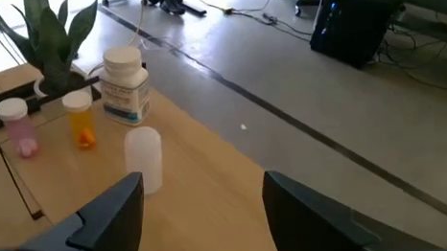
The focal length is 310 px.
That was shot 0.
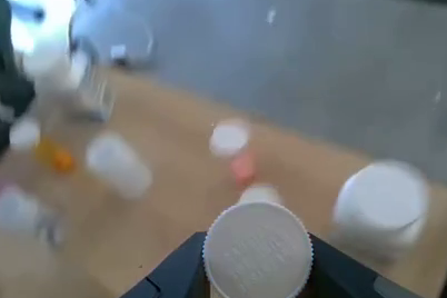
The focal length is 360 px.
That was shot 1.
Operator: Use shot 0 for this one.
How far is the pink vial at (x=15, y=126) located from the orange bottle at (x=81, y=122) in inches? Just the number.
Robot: 2.4
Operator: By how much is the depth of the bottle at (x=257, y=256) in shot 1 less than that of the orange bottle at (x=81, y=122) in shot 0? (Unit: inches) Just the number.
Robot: 9.0
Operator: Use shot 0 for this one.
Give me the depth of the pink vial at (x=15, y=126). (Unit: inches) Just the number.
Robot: 11.6
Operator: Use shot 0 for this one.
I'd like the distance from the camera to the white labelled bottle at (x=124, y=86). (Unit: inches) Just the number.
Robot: 13.1
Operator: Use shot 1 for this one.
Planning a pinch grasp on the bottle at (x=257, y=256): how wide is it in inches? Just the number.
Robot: 1.0
